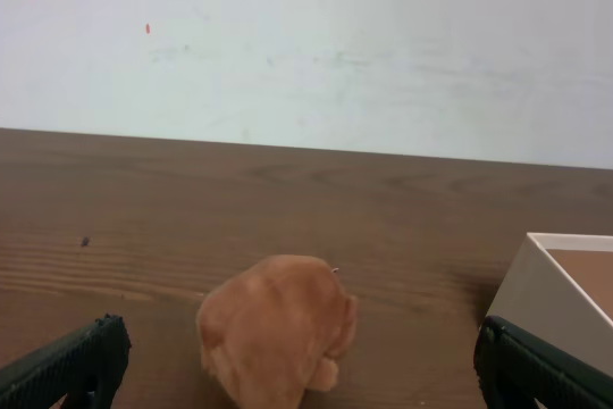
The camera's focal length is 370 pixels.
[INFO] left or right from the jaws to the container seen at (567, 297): right
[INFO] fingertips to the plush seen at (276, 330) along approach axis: 8.8 centimeters
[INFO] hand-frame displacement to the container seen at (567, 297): right: 16.5 centimeters, down: 7.5 centimeters and forward: 10.4 centimeters
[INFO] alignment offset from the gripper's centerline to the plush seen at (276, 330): left: 1.1 centimeters and down: 8.5 centimeters
